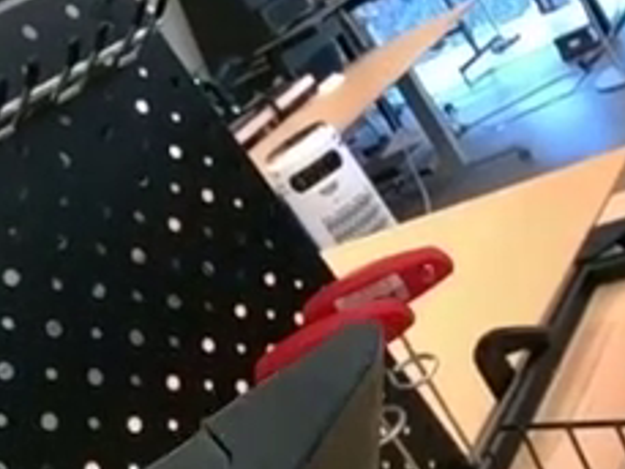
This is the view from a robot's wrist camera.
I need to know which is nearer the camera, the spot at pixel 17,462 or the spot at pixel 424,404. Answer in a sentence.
The spot at pixel 17,462 is closer.
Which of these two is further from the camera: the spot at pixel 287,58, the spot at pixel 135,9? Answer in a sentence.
The spot at pixel 287,58 is deeper.
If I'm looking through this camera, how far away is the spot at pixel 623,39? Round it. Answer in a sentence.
The camera is 168 inches from the spot at pixel 623,39.
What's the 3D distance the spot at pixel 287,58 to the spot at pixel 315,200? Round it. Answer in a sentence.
That's roughly 101 inches.
